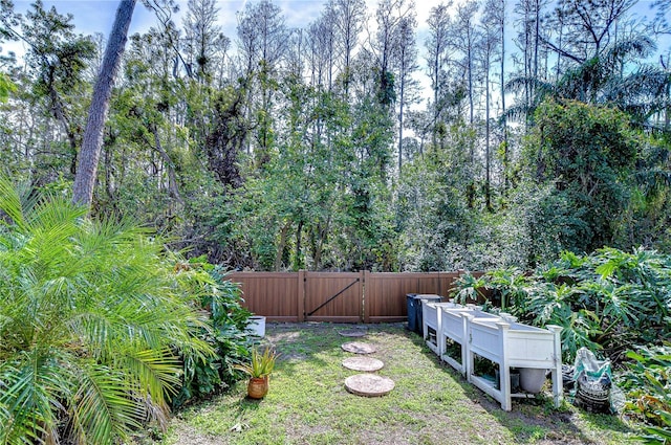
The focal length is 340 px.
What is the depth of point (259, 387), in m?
3.492
